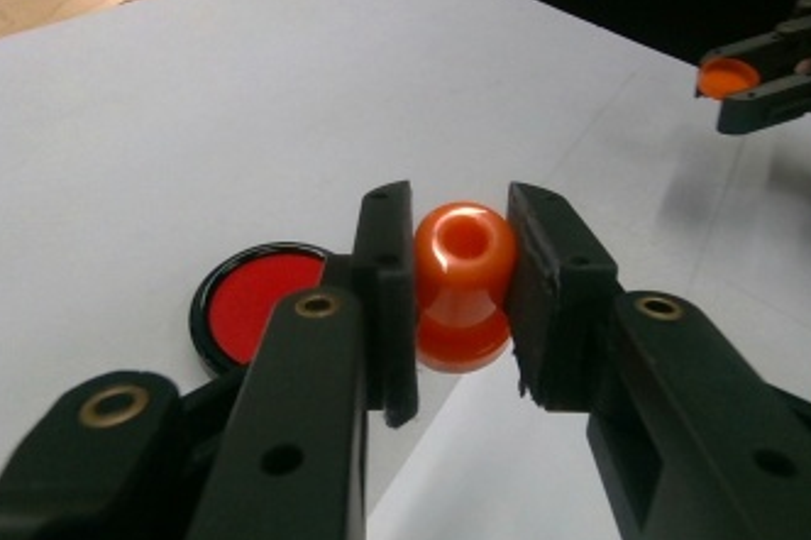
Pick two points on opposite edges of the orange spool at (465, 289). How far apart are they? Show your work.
Actual span: about 3.3 cm
Edge pixels: (465, 204), (465, 370)
Span in the image = 370 - 204 = 166 px
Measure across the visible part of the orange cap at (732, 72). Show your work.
Actual span: about 2.5 cm
Edge pixels: (700, 85), (750, 66)
Span in the image = sqrt((750 - 700)^2 + (85 - 66)^2) = 53 px
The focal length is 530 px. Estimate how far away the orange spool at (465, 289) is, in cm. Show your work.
Depth = focal length * actual span / span in the image = 530 * 3.3 / 166 = 10.5 cm
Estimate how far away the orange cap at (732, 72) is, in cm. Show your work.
Depth = focal length * actual span / span in the image = 530 * 2.5 / 53 = 25.0 cm
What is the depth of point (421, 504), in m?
0.173
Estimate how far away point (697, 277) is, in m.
0.270
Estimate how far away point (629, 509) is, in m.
0.070
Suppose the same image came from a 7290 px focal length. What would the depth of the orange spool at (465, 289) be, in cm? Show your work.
Depth = focal length * actual span / span in the image = 7290 * 3.3 / 166 = 144.9 cm
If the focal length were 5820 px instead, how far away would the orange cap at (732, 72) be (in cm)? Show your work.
Depth = focal length * actual span / span in the image = 5820 * 2.5 / 53 = 274.5 cm
